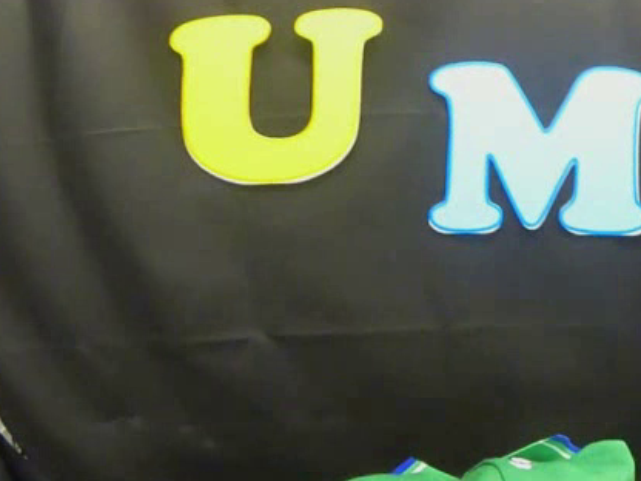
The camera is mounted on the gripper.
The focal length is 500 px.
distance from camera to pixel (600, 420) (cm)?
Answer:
78.3 centimetres
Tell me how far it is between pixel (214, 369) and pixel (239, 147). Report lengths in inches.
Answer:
16.3 inches
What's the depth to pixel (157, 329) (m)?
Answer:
0.811 metres
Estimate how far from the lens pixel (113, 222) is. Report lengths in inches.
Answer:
30.3 inches
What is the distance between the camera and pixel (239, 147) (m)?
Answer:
0.772 metres
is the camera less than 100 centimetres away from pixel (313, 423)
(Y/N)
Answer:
Y
